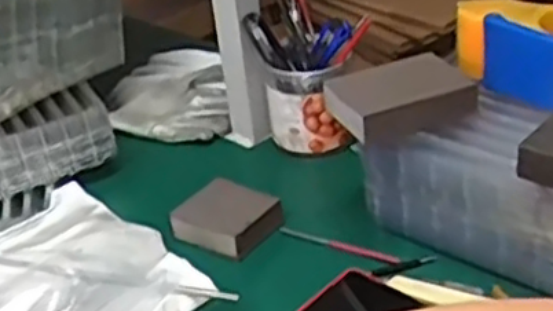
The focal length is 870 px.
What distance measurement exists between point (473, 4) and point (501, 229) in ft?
0.576

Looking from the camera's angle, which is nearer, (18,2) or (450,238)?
(450,238)

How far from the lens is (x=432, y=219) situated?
651mm

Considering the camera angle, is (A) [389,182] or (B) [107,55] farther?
(B) [107,55]

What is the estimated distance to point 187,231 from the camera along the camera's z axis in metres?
0.706

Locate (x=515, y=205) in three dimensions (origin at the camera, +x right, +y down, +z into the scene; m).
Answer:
(0.164, 0.035, 0.591)

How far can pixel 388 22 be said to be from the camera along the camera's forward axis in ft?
4.010

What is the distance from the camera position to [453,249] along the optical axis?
0.652 metres

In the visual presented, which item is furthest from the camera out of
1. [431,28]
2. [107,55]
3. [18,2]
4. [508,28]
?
[431,28]

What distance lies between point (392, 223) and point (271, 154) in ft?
0.568

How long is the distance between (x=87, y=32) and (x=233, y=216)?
0.234 meters

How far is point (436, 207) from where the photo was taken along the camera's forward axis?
64.1 cm

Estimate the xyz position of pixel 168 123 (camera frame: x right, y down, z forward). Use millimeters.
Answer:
(-106, -32, 865)

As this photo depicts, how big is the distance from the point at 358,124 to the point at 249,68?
0.182 meters

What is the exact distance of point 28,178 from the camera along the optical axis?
76.2 centimetres

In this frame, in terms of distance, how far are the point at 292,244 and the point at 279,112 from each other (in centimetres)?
14.2

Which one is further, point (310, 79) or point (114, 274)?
point (310, 79)

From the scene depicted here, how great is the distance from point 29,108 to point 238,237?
0.804 feet

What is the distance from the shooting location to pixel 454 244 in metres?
0.648

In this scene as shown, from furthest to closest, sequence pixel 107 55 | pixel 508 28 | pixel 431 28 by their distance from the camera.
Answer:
pixel 431 28 → pixel 107 55 → pixel 508 28

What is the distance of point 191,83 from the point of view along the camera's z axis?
2.955 feet

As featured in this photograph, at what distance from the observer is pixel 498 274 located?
63.5 centimetres

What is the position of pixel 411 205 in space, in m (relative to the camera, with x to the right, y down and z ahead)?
(0.104, 0.039, 0.661)
